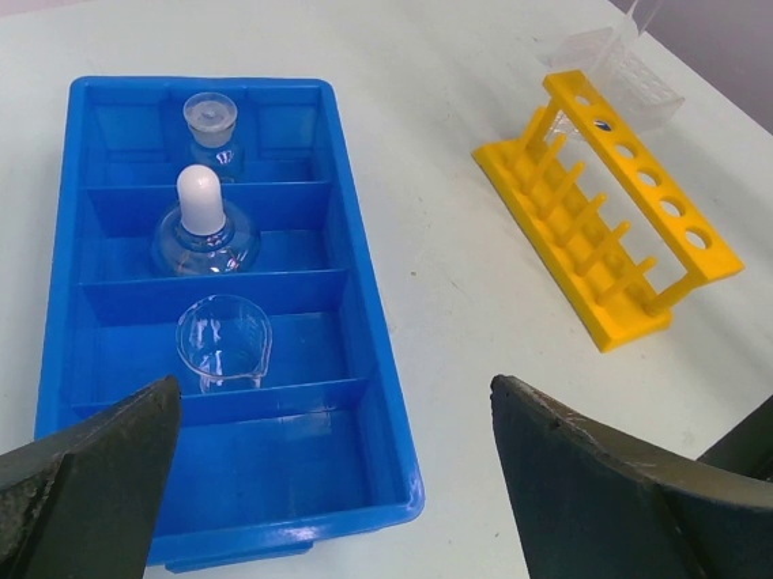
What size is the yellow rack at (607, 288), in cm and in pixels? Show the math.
Physical size ≈ 20.7 cm
Edges: (528, 128), (671, 306)
Apparent size = √((671 - 528)² + (306 - 128)²) = 228 px
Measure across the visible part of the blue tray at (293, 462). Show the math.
Physical size ≈ 19.8 cm
Edges: (44, 348), (371, 274)
Apparent size = √((371 - 44)² + (348 - 274)²) = 335 px
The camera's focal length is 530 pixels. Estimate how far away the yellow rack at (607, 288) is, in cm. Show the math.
Depth = focal length · physical size / apparent size = 530 · 20.7 / 228 = 48.1 cm
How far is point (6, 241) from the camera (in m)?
0.409
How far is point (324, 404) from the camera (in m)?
0.360
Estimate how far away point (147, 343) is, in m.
0.382
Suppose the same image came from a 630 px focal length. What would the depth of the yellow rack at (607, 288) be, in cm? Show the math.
Depth = focal length · physical size / apparent size = 630 · 20.7 / 228 = 57.2 cm
